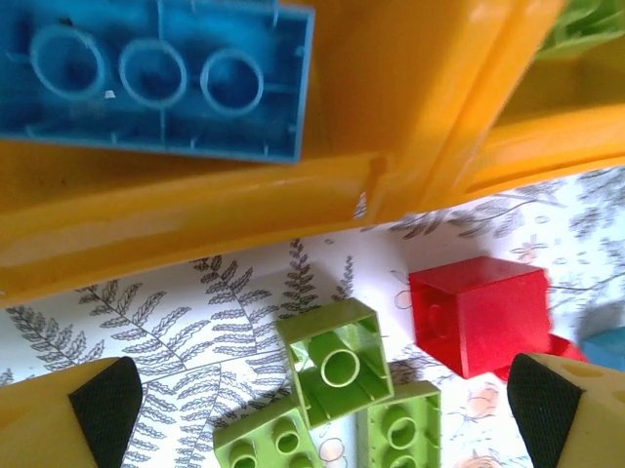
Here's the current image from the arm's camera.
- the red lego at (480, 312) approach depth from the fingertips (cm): 3
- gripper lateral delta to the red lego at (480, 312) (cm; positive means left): -5
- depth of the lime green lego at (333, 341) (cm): 13
